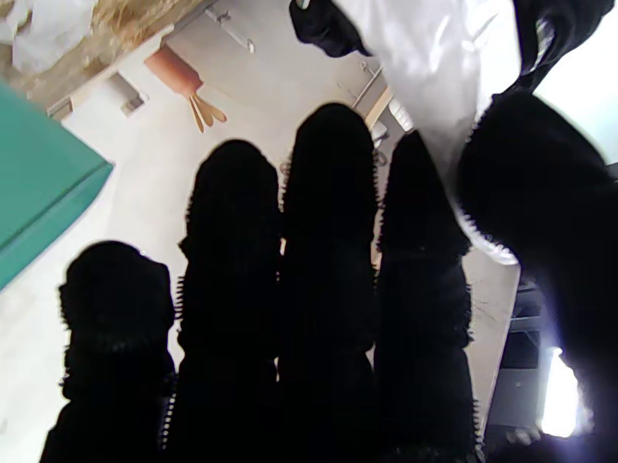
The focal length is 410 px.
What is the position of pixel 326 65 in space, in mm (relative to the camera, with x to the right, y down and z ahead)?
(43, -398, 992)

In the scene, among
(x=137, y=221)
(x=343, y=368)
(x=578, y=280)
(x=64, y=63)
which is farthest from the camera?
(x=137, y=221)

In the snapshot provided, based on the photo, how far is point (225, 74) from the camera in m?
0.846

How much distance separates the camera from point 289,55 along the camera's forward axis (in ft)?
3.075

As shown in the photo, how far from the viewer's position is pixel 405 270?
0.359ft

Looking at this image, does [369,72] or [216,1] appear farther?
[369,72]

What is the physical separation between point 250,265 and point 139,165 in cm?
69.7

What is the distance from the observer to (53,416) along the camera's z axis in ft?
1.894

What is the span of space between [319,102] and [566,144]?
926 mm

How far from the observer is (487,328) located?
1079mm

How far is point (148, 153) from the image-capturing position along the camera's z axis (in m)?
0.738

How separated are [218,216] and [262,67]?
2.866ft

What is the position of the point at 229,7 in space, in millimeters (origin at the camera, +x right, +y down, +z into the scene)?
(-166, -474, 882)

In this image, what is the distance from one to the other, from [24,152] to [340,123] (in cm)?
29.3

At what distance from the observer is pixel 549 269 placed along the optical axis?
6.3 centimetres

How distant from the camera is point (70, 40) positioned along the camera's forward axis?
17.08 inches

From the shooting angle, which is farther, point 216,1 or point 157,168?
point 216,1

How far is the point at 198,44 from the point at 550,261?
891 millimetres

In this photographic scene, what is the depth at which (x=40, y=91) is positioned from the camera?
528 millimetres

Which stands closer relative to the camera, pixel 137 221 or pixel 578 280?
pixel 578 280

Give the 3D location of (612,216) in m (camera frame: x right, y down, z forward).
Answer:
(0.045, -0.002, 0.060)

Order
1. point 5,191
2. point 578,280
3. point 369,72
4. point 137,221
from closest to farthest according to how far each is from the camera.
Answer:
point 578,280 < point 5,191 < point 137,221 < point 369,72

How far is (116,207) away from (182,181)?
4.79 inches
